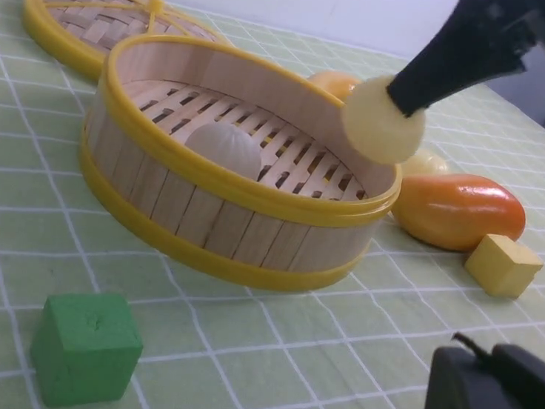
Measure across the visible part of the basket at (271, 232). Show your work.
Actual size: about 19.3 cm
Opposite edges: (94, 99), (372, 232)
Apparent size = sqrt((372 - 94)^2 + (232 - 99)^2) = 308 px
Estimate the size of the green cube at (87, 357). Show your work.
Actual size: about 4.7 cm
Opposite edges: (80, 294), (92, 402)
Apparent size = sqrt((92 - 80)^2 + (402 - 294)^2) = 109 px
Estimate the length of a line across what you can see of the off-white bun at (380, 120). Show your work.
Actual size: about 6.0 cm
Opposite edges: (353, 90), (412, 155)
Apparent size = sqrt((412 - 353)^2 + (155 - 90)^2) = 88 px
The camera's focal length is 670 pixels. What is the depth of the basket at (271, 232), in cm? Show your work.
Depth = focal length * actual size / apparent size = 670 * 19.3 / 308 = 42.0 cm
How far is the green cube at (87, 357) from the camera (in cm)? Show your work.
Depth = focal length * actual size / apparent size = 670 * 4.7 / 109 = 28.9 cm
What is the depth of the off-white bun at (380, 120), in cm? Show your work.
Depth = focal length * actual size / apparent size = 670 * 6.0 / 88 = 45.7 cm
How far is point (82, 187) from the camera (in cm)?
42.0
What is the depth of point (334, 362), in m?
0.38
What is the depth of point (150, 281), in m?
0.37
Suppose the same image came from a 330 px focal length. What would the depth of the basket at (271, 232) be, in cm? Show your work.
Depth = focal length * actual size / apparent size = 330 * 19.3 / 308 = 20.7 cm
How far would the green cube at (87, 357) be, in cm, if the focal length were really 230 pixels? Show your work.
Depth = focal length * actual size / apparent size = 230 * 4.7 / 109 = 9.9 cm
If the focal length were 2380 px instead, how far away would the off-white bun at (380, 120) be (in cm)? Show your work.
Depth = focal length * actual size / apparent size = 2380 * 6.0 / 88 = 162.3 cm
